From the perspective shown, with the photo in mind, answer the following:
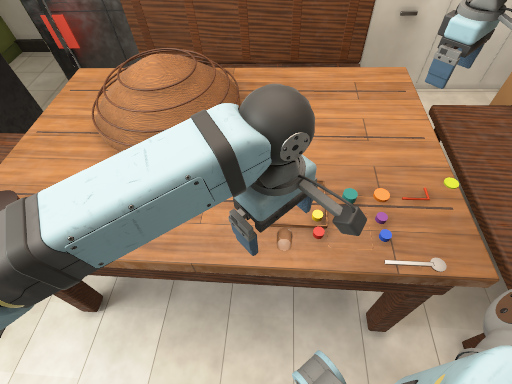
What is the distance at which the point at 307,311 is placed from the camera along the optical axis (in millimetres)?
1503

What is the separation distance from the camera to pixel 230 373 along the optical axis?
1.352m

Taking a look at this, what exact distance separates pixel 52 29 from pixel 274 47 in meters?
1.543

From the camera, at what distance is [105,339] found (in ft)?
4.808

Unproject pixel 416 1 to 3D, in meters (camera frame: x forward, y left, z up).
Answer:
(2.087, -1.140, 1.353)

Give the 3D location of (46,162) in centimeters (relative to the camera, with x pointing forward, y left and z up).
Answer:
(111.1, 79.2, 11.2)

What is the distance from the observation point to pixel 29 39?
332.6 centimetres

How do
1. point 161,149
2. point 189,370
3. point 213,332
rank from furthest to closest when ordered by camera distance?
point 213,332, point 189,370, point 161,149

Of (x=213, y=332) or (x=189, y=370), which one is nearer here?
(x=189, y=370)

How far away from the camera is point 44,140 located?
46.86 inches

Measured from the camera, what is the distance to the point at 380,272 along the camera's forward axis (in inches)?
31.18

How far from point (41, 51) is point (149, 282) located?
3.325 metres

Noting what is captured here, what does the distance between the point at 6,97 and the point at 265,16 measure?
1.845 m

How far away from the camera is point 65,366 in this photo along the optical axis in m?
1.400

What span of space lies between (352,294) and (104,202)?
155.3cm

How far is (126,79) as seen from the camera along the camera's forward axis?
1127 millimetres

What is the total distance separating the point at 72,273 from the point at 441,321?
1702 mm

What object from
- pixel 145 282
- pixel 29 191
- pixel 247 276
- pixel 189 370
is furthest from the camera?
pixel 145 282

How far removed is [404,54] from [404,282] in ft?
7.310

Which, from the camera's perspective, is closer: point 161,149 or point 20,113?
point 161,149

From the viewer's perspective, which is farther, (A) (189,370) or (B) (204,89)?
(A) (189,370)

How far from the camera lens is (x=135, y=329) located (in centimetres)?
148.8

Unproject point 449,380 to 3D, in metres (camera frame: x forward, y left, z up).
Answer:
(0.260, -0.172, -0.167)
